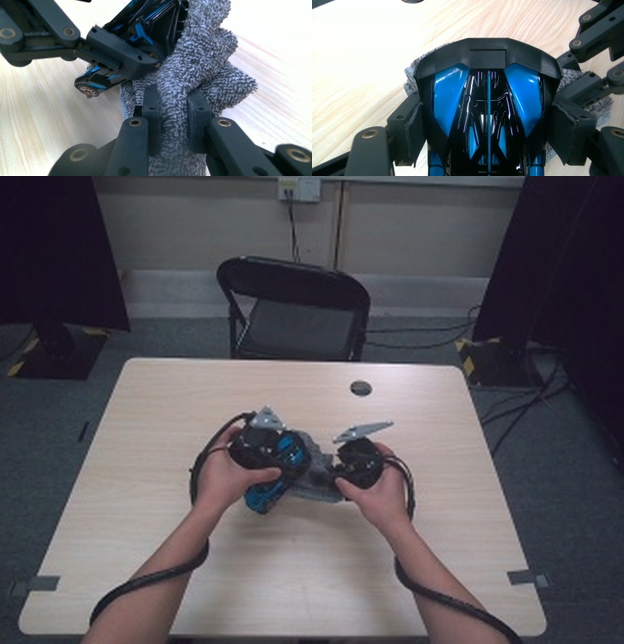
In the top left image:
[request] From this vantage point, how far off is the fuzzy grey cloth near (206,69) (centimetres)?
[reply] Approximately 8.8 cm
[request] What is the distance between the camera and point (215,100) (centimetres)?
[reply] Approximately 9.4 cm
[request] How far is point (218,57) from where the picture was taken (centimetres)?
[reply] Approximately 9.1 cm
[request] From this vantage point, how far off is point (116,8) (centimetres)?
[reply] Approximately 28.6 cm
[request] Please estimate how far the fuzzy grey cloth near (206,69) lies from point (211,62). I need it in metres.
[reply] Approximately 0.005 m
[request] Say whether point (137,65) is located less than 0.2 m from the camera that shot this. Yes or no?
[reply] Yes
